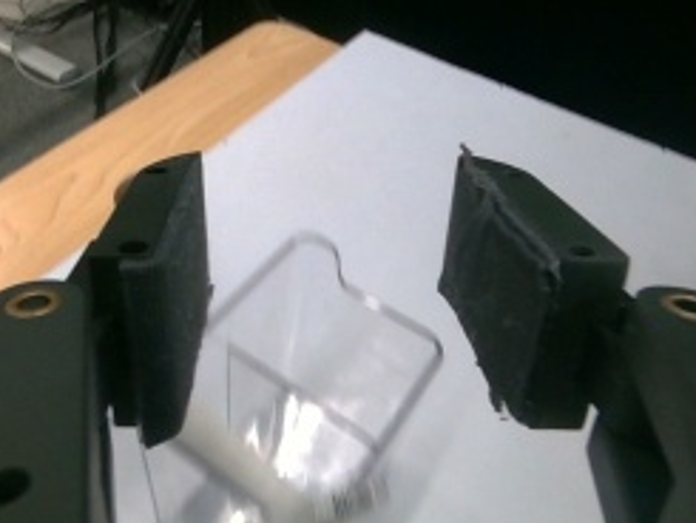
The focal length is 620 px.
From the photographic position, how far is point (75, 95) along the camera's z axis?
145.0 cm

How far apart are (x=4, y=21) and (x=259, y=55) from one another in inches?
57.79

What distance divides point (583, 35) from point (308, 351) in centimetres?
107.6

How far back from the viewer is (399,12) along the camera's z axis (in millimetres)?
1261

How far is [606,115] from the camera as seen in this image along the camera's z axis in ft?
3.919

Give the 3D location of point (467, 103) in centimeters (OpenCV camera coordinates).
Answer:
(8.9, -12.0, 48.0)

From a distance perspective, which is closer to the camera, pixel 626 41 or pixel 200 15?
pixel 626 41

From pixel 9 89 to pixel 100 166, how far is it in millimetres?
1271

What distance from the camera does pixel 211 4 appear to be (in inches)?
53.60

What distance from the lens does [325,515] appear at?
15.2 centimetres

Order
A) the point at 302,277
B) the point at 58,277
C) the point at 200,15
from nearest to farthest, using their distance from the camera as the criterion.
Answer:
the point at 302,277, the point at 58,277, the point at 200,15

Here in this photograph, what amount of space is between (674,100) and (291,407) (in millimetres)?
1136

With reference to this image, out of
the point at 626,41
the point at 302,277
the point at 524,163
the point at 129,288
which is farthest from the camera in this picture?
the point at 626,41

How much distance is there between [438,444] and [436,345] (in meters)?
0.089

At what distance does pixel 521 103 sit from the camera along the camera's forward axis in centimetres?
49.1

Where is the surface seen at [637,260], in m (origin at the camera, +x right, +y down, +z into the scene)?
(0.171, -0.001, 0.385)

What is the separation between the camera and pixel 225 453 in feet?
0.527

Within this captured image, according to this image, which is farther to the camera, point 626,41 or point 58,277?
point 626,41

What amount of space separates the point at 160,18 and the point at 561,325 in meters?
1.872

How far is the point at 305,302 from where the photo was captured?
227mm

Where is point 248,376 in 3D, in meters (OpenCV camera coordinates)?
(-0.034, 0.039, 0.205)

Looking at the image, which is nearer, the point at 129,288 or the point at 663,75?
the point at 129,288

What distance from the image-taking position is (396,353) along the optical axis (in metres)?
0.218
